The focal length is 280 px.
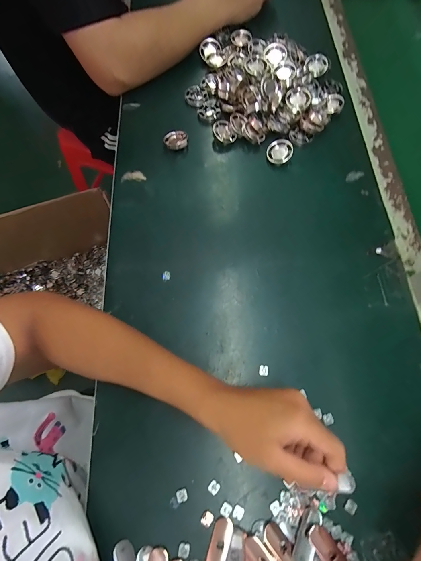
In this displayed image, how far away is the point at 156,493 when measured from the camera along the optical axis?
0.294 m

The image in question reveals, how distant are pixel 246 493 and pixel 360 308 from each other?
25.3cm

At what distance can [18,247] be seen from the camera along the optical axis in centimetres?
95.6

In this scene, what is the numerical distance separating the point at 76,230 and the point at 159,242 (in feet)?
2.439

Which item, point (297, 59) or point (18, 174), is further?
point (18, 174)

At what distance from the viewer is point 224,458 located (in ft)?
0.988

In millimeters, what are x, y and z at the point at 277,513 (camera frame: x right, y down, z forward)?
(68, 236, 285)

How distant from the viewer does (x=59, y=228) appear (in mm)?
968

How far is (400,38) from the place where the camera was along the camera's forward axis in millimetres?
584

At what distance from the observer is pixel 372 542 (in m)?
0.280

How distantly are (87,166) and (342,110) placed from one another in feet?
2.364

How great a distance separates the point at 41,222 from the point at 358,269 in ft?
3.038

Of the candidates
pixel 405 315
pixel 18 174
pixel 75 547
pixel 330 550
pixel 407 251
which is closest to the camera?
pixel 75 547

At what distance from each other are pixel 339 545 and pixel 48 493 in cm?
27.8

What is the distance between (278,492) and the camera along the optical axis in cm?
29.2

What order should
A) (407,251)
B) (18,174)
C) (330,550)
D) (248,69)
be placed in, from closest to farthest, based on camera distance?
1. (330,550)
2. (407,251)
3. (248,69)
4. (18,174)

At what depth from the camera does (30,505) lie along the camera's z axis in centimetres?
22.5

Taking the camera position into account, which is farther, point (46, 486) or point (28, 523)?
point (46, 486)

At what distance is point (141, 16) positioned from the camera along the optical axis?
440 mm

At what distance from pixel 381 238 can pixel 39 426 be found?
1.661ft

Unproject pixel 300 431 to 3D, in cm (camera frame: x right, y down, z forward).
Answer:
(7.4, 12.4, 23.1)

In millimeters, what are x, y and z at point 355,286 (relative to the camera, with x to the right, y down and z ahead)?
(195, 8, 378)

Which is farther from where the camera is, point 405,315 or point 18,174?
point 18,174
